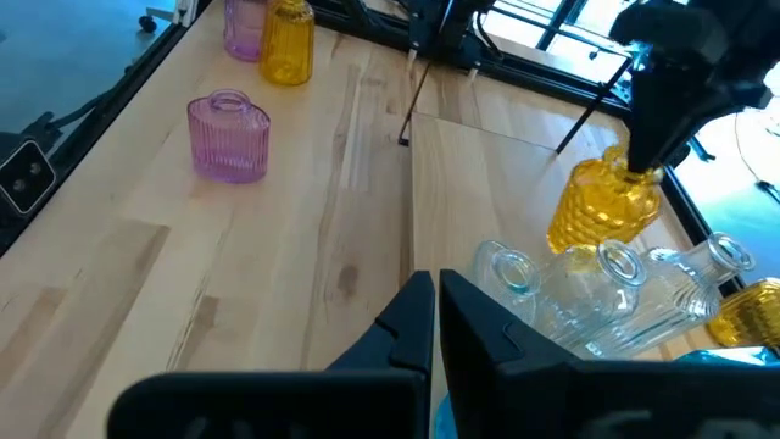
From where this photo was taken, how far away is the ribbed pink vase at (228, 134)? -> 13.5 inches
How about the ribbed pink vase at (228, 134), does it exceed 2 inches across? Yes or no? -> Yes
